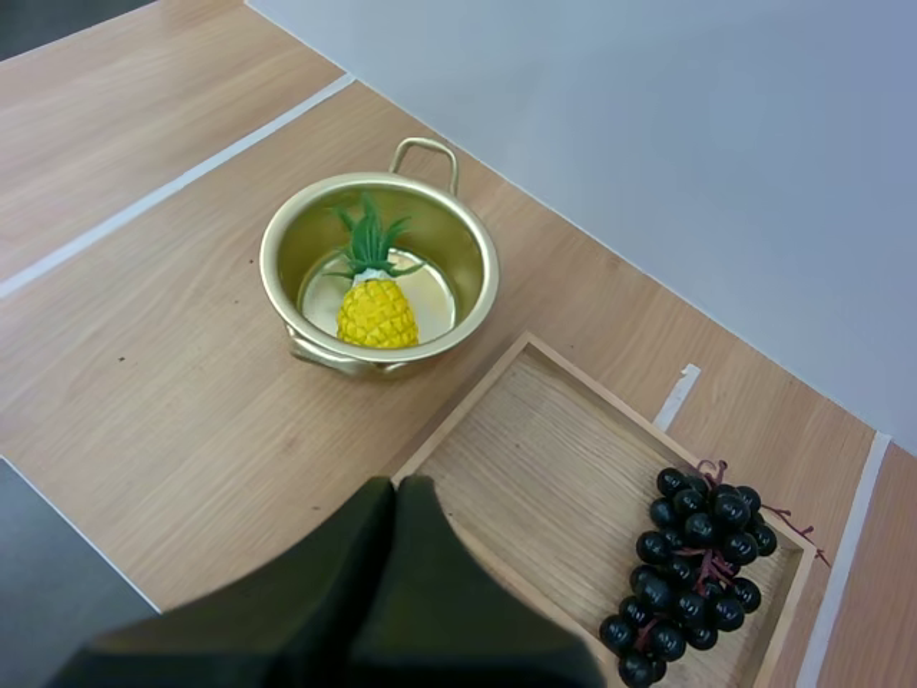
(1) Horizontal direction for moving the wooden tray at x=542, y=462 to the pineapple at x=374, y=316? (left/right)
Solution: left
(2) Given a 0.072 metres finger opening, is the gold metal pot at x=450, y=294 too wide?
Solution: yes
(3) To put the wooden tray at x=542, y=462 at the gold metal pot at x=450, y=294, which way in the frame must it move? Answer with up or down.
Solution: up
